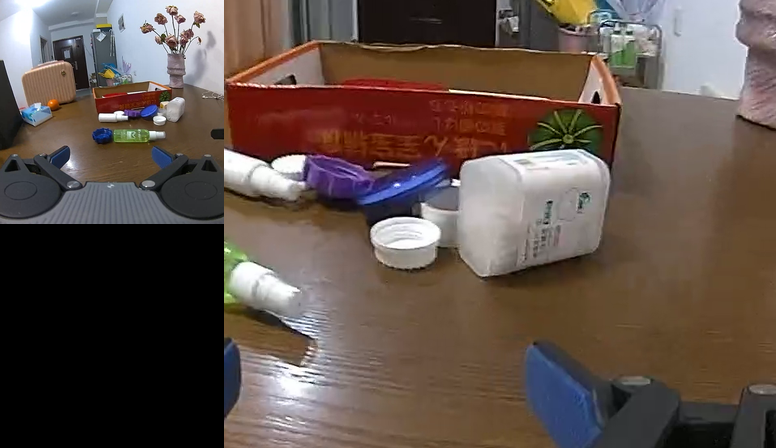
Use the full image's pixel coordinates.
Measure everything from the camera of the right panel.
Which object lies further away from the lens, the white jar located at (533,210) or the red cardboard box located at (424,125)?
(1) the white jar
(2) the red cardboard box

2

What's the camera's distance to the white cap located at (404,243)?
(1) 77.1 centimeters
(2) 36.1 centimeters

2

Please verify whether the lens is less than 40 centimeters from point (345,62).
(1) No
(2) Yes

1

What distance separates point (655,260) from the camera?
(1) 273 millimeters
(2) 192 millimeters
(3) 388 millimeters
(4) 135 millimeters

3

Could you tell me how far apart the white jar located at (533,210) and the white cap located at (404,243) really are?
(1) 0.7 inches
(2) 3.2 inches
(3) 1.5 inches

2

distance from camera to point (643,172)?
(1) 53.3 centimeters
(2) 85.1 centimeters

1

